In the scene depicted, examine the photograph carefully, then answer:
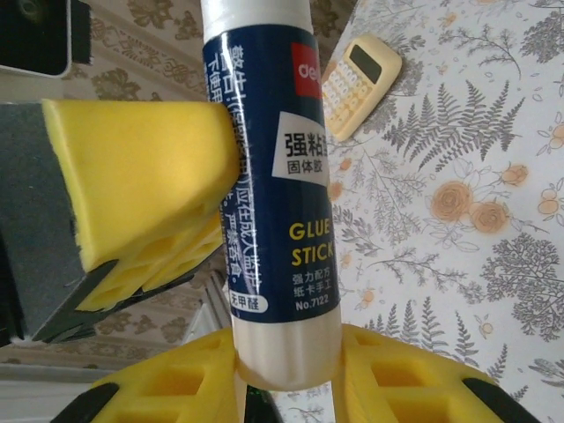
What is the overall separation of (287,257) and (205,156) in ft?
0.081

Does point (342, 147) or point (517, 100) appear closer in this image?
point (517, 100)

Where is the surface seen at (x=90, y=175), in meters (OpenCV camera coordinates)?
(-0.037, -0.007, 0.064)

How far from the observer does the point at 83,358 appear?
684mm

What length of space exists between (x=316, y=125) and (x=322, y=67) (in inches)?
26.27

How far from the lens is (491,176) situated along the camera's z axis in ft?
0.979

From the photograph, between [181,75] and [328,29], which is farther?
[328,29]

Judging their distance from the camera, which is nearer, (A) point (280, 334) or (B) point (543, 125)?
(A) point (280, 334)

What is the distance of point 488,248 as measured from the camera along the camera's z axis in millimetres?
281

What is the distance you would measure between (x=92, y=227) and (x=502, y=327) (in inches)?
11.39

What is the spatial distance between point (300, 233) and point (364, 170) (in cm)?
38.9

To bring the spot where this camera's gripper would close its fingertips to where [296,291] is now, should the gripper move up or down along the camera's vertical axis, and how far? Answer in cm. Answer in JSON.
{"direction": "up", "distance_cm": 2.0}

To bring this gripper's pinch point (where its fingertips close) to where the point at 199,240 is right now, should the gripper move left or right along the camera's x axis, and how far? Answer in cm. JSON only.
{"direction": "left", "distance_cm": 2.4}

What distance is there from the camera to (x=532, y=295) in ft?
0.806

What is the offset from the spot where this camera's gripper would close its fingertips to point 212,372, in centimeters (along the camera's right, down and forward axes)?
(-1.5, -0.4, -2.6)

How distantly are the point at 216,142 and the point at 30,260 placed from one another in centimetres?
5.1

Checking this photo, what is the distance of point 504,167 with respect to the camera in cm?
29.1

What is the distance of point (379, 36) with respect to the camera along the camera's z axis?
0.501m

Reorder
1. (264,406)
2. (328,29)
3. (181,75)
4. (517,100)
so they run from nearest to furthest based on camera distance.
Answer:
(517,100)
(264,406)
(181,75)
(328,29)

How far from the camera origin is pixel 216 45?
66mm

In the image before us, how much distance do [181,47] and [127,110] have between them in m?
0.584

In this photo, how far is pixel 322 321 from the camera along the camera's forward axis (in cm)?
7.0

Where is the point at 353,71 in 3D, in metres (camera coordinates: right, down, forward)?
(0.098, -0.197, 0.484)

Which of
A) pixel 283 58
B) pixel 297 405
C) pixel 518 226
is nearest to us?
pixel 283 58

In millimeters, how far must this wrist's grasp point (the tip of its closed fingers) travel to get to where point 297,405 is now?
371

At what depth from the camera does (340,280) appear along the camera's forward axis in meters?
0.414

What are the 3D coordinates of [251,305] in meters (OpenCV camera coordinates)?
(-0.007, 0.019, 0.069)
